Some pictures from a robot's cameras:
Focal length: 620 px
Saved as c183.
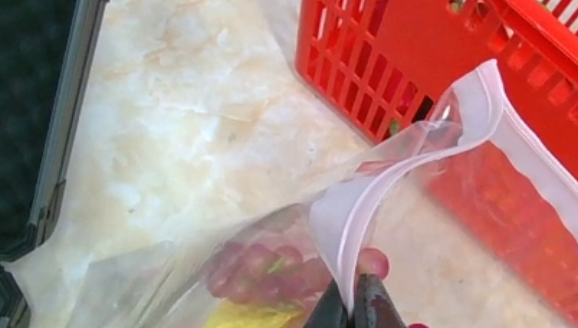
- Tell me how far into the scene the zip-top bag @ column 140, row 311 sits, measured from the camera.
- 43.5 cm
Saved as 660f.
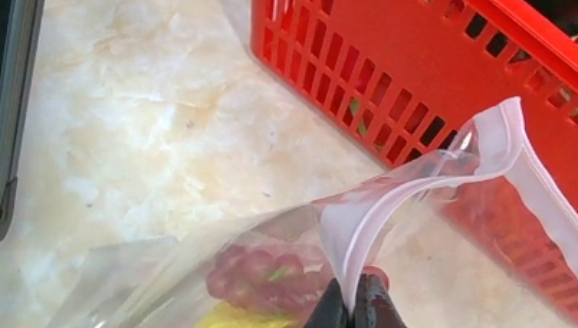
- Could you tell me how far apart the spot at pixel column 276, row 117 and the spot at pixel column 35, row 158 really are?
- 18.6 cm
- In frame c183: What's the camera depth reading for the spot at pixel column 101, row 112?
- 50.5 cm
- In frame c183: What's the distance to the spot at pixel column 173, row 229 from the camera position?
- 46.9 cm
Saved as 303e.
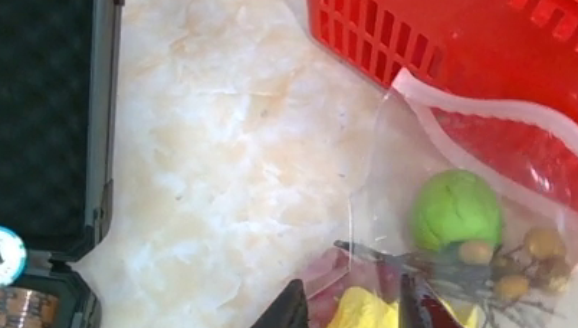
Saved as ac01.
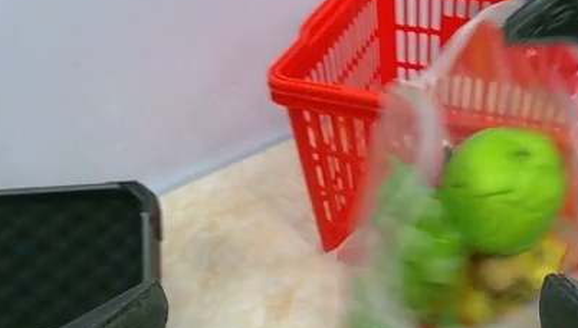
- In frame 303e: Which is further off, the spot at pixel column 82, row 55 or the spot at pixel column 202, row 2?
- the spot at pixel column 202, row 2
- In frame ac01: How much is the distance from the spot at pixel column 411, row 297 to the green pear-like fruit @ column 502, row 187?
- 6.8 cm
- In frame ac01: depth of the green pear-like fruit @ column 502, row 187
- 28.9 cm
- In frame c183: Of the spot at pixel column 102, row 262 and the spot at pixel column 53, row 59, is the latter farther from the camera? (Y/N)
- N
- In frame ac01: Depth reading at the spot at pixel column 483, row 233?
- 29.6 cm
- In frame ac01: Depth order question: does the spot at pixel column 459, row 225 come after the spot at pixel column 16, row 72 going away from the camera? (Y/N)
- N
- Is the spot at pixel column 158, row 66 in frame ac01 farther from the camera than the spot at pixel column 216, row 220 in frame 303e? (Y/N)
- Y
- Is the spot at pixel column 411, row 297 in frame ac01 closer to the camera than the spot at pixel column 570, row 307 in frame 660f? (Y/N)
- Y
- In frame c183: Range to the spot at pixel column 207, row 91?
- 53.3 cm
